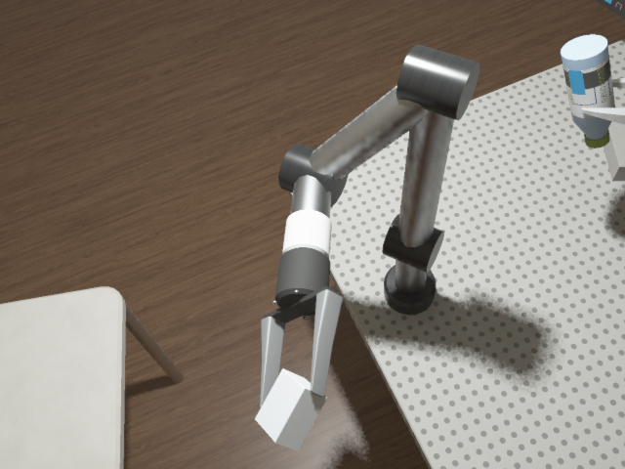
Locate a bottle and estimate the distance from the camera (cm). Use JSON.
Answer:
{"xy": [589, 85], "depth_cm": 76.4}

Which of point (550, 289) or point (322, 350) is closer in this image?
point (322, 350)

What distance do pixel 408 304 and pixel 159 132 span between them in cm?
130.7

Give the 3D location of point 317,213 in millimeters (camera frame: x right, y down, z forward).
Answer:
(6, -23, 703)

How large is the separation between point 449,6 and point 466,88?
1.724 meters

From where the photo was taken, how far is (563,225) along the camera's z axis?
102.2 cm

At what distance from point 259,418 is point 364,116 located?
0.327 meters

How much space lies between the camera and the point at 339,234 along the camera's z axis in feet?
3.451

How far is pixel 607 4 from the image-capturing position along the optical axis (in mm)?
1110

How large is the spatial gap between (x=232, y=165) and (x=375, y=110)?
4.203ft

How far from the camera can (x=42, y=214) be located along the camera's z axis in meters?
1.884

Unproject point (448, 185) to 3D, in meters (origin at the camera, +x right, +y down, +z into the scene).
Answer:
(0.230, -0.083, 1.082)

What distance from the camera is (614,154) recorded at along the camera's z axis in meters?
1.041

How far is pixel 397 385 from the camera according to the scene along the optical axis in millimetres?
912

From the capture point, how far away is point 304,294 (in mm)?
646

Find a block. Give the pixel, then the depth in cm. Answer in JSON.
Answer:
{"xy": [289, 410], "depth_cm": 57.6}

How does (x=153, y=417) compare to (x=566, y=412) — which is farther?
(x=153, y=417)

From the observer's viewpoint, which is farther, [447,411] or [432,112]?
[447,411]

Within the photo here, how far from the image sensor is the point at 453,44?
2089mm
